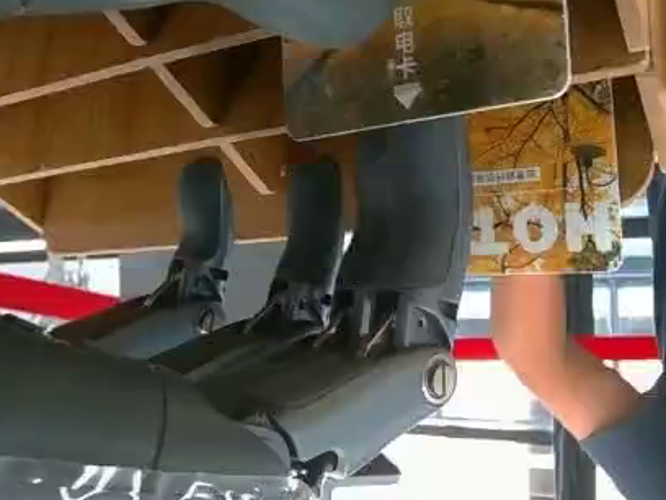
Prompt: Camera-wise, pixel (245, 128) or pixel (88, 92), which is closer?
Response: pixel (245, 128)

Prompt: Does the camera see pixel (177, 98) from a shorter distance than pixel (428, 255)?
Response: no

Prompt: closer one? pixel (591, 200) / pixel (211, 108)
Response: pixel (591, 200)

